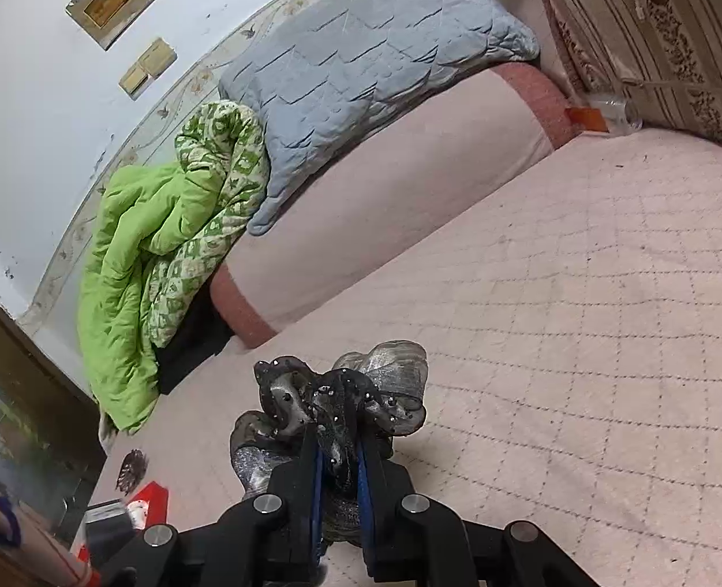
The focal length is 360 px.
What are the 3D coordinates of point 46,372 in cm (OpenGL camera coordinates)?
(-117.3, -24.9, -91.2)

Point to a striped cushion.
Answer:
(686, 59)

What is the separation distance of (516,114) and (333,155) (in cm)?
32.9

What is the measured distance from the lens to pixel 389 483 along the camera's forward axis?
0.08 m

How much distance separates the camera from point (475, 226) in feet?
1.58

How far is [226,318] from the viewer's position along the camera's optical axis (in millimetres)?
689

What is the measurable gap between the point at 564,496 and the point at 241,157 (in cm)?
65.2

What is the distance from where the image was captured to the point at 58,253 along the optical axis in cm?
86.9

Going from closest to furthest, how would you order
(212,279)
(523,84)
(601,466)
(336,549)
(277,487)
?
1. (277,487)
2. (601,466)
3. (336,549)
4. (523,84)
5. (212,279)

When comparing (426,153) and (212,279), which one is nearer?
(426,153)

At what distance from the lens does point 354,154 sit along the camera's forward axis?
587mm

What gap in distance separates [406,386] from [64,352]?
4.822ft

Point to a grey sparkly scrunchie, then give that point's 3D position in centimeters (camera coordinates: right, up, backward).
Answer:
(386,370), at (1.0, -3.0, -13.8)

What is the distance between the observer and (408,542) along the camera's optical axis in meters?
0.06

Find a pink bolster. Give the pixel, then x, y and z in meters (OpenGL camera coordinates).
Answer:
(397, 186), at (0.061, 0.178, -0.569)

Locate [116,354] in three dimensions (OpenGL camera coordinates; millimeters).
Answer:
(-566, -125, -672)

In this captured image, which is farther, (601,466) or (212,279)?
(212,279)

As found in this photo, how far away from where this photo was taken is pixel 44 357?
92.4cm

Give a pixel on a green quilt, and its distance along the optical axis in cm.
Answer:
(154, 266), 72.4 cm

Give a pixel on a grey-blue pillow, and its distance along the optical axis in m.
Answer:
[369, 47], 0.541 m

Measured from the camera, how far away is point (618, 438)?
157mm

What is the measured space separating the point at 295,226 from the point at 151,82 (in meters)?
0.63
